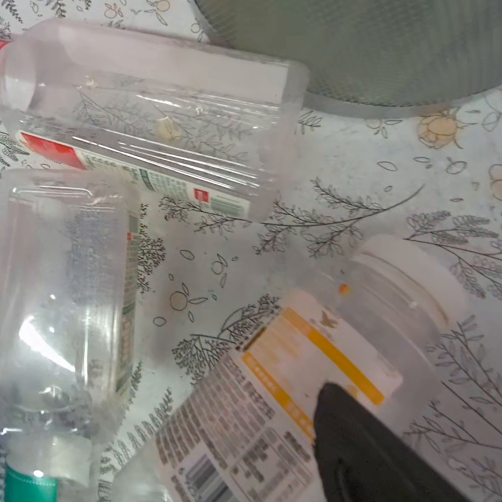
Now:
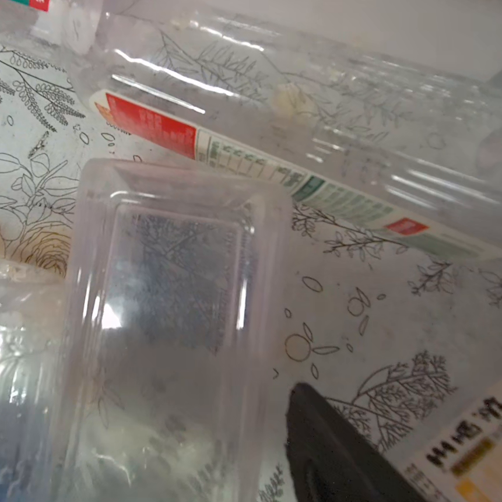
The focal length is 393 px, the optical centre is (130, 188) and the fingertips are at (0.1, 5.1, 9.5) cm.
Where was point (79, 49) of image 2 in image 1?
[23, 109]
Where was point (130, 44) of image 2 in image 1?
[58, 102]
